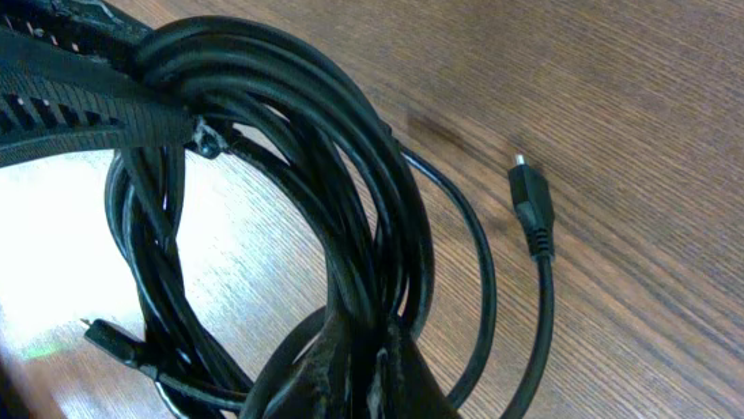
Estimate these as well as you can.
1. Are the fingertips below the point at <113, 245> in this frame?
Yes
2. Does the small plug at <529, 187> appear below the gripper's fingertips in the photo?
No
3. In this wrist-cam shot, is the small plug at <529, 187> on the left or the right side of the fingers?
Right
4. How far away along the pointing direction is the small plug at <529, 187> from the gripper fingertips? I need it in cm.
11.0 cm
